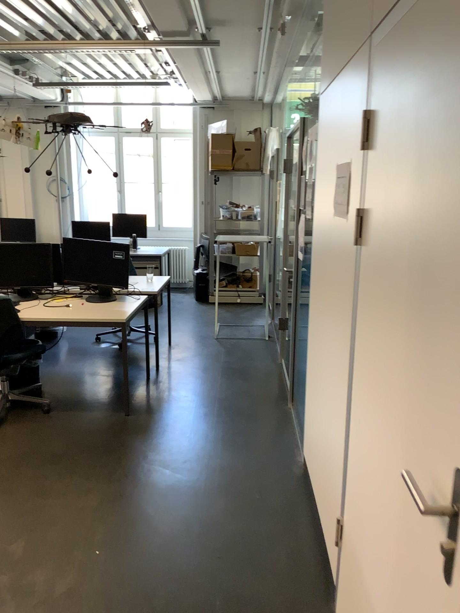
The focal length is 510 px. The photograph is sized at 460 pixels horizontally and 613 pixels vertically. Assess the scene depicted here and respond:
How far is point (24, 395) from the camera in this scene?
381cm

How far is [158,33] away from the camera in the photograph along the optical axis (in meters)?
4.19

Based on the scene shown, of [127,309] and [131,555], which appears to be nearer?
[131,555]

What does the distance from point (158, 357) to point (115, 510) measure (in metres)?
2.41

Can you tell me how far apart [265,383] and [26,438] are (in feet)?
6.40

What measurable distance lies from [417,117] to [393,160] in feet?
0.64

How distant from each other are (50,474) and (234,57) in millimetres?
3962

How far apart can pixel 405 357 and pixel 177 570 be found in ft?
5.12

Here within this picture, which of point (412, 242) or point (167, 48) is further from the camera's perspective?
point (167, 48)

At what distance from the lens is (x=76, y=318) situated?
3.59m

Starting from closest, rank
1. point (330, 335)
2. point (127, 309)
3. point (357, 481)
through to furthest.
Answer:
point (357, 481) → point (330, 335) → point (127, 309)

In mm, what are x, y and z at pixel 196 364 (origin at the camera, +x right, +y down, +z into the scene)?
(-306, 604, 4781)

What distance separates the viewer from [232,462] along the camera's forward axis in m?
3.07

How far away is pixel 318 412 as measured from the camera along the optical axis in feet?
8.28

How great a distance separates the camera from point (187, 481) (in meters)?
2.86

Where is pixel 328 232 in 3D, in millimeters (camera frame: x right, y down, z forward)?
(451, -307, 2316)

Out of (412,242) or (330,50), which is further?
(330,50)

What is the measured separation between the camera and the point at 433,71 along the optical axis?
103cm

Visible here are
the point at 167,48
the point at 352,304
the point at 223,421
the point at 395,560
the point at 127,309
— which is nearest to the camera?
the point at 395,560

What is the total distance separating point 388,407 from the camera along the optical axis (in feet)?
4.38

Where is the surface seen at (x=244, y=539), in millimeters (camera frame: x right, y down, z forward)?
(72, 1127, 2398)

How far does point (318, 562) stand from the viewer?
225 centimetres

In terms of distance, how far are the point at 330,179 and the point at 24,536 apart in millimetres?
2192
